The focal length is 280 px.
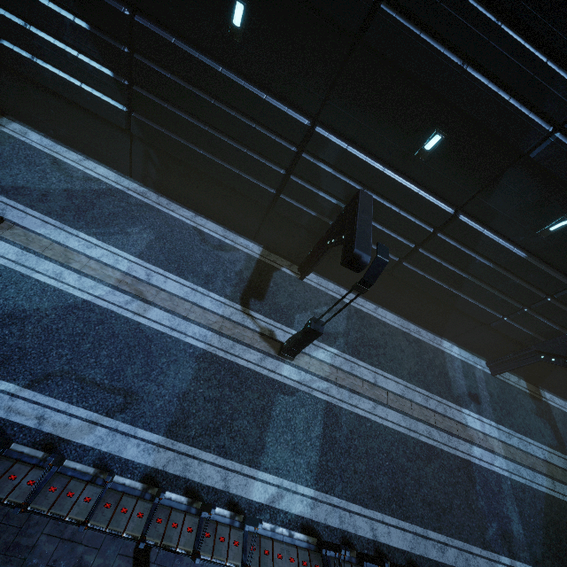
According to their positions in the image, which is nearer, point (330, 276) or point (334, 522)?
point (334, 522)

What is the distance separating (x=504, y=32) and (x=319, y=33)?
4429mm

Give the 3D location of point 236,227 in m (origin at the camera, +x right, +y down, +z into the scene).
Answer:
(-2.21, -2.62, 13.21)

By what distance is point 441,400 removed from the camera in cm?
1306

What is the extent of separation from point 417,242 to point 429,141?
389 cm

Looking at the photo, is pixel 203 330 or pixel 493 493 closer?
pixel 203 330

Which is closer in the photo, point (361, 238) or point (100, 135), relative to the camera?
point (361, 238)

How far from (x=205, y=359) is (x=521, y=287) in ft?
42.7

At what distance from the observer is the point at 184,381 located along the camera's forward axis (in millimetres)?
8922

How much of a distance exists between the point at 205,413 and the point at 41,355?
15.6 feet

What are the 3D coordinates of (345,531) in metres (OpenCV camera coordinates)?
(1.85, 7.43, 8.51)

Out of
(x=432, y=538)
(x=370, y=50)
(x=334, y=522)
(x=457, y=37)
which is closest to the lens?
(x=457, y=37)

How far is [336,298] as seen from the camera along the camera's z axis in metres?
13.8

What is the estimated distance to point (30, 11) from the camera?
855 centimetres

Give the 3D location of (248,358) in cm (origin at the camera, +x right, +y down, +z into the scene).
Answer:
(-126, 270, 1023)

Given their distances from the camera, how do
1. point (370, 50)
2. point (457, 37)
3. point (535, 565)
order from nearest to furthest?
point (457, 37) < point (370, 50) < point (535, 565)

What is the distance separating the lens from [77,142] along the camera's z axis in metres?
11.8

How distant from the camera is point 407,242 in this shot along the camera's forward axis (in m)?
11.5

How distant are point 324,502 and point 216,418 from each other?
4204 millimetres

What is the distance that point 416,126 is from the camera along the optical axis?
8.66 meters

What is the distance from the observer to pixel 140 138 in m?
11.0

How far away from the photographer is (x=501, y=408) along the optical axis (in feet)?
47.5

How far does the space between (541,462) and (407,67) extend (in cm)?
1794
